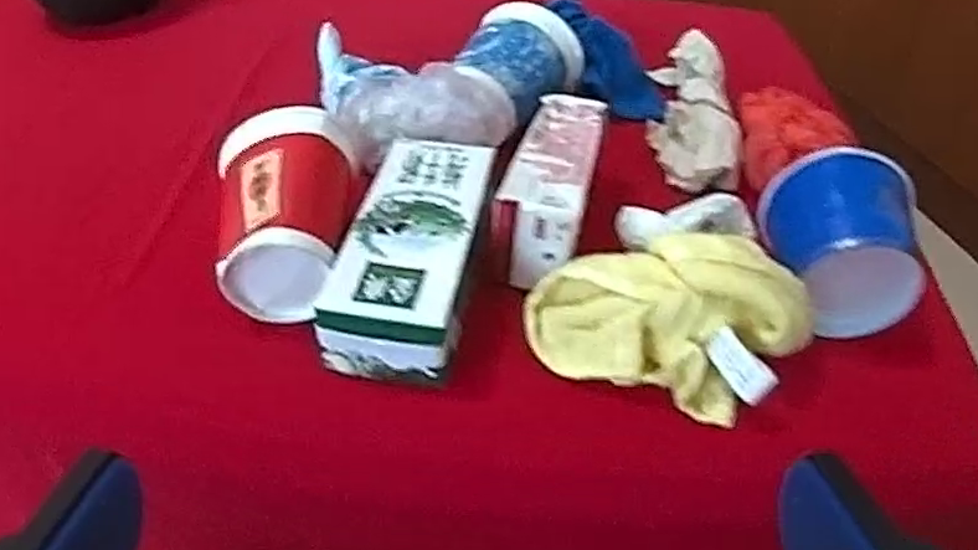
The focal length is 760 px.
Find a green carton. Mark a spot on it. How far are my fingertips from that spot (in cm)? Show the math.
Where the fingertips would meet: pixel (450, 435), depth ≈ 13.1 cm
Green carton: pixel (407, 256), depth ≈ 31.7 cm
Forward = object depth - fingertip depth = 31.7 - 13.1 = 18.6 cm
Right of the fingertips ≈ -1.8 cm
Down from the fingertips ≈ -2.7 cm
Total distance = sqrt(forward^2 + right^2 + down^2) = sqrt(18.6^2 + (-1.8)^2 + (-2.7)^2) = 18.9 cm
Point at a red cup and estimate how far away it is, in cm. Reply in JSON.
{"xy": [276, 207], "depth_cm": 31.4}
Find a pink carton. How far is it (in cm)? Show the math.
Pixel: (550, 188)
Edge pixels: (502, 182), (587, 202)
Size in the image = sqrt((587 - 502)^2 + (202 - 182)^2) = 87 px
True size ≈ 3.9 cm
Depth = focal length * true size / size in the image = 760 * 3.9 / 87 = 34.1 cm
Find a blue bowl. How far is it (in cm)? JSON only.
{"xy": [840, 224], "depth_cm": 30.3}
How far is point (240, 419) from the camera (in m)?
0.29
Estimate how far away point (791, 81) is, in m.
0.55
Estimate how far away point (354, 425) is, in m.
0.29
